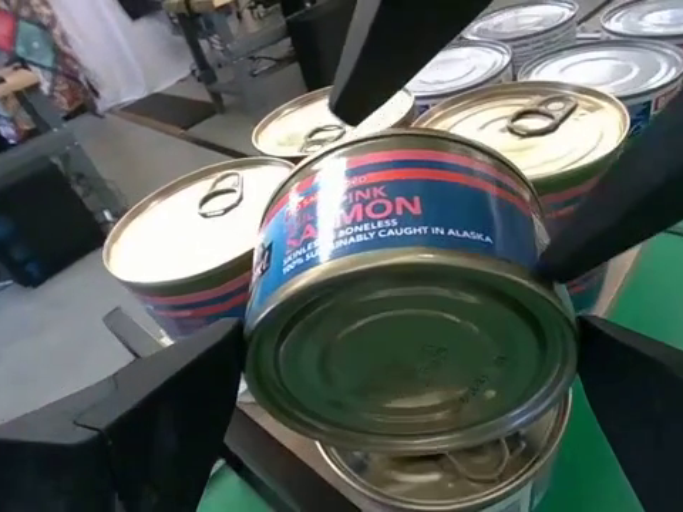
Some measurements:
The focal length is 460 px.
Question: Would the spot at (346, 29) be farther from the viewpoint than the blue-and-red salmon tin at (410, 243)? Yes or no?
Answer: Yes

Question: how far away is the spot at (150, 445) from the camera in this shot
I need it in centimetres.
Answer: 7.0 cm

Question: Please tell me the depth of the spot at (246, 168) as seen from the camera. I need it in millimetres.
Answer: 218 mm

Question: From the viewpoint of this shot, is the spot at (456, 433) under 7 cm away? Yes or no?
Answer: No

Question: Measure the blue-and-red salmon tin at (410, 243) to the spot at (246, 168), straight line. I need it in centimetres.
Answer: 15.1 cm

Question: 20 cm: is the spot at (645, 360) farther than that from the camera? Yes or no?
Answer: No

